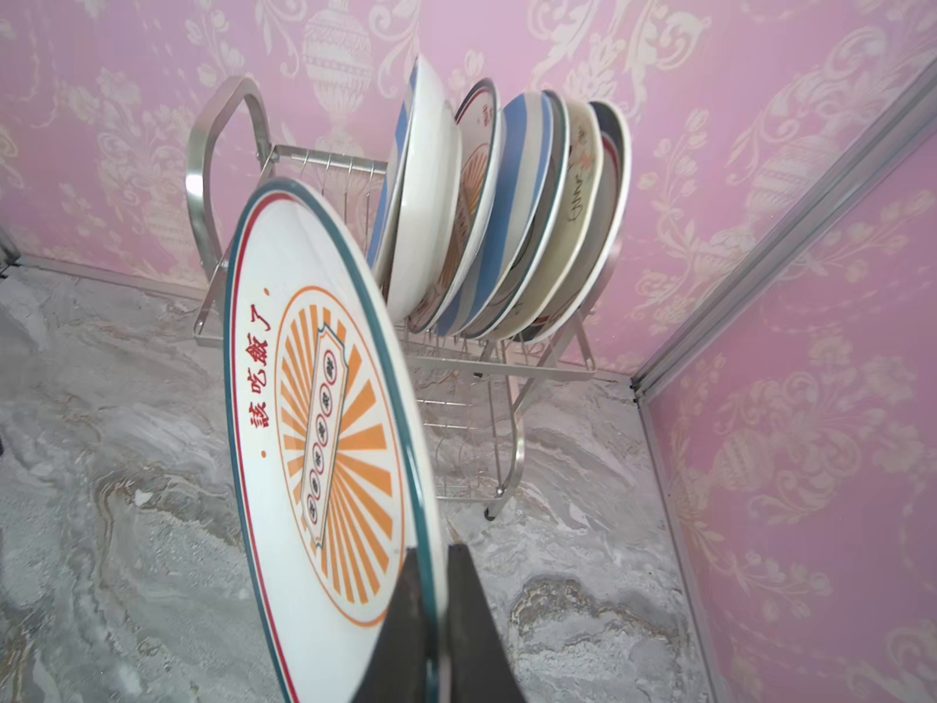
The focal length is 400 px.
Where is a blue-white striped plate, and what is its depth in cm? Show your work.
Position in the image: (526, 113)
Edge pixels: (468, 324), (541, 93)
Size in pixels = √((541 − 468)² + (324 − 93)²) = 242 px
Real size ≈ 17.0 cm
Distance from the camera = focal length × real size / size in pixels = 400 × 17.0 / 242 = 28.1 cm
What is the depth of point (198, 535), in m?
0.48
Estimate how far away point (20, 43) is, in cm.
46.9
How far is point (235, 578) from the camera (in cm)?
46.4
